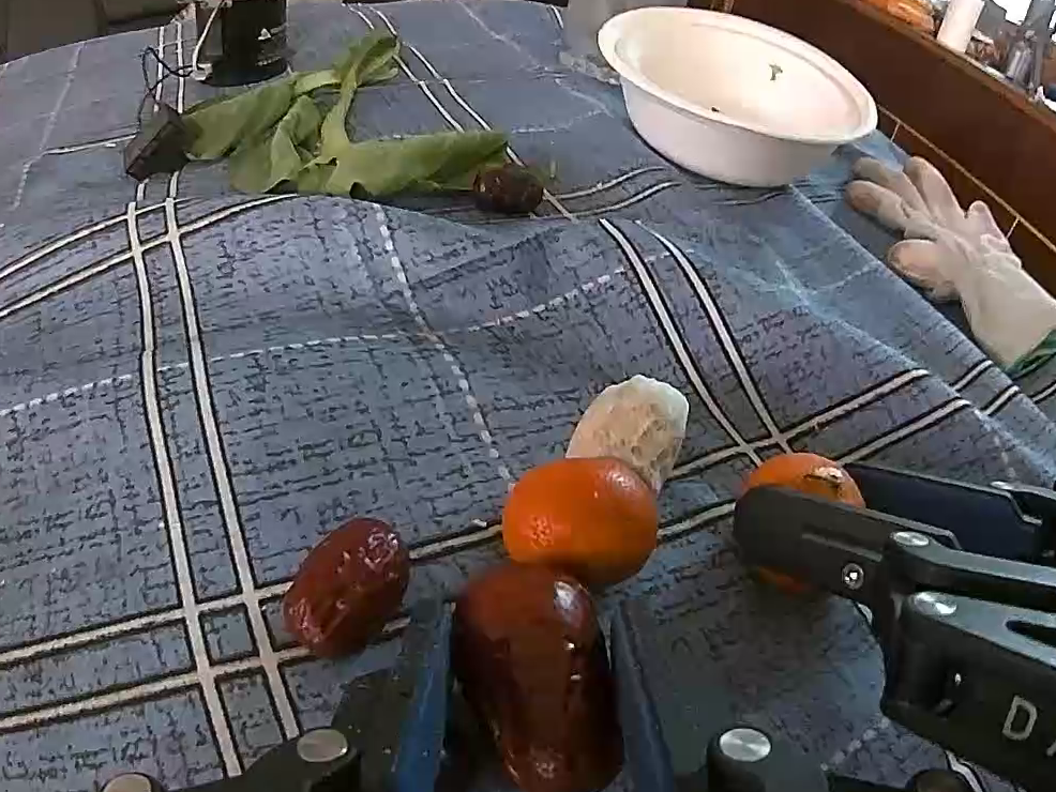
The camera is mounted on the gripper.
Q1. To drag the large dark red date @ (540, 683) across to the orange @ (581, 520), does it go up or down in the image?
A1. up

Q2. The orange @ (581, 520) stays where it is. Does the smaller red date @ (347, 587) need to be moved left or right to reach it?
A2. right

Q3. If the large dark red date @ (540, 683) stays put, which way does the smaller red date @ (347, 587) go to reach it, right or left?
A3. right

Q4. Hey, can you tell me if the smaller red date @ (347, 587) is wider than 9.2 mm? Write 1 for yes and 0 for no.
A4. 1

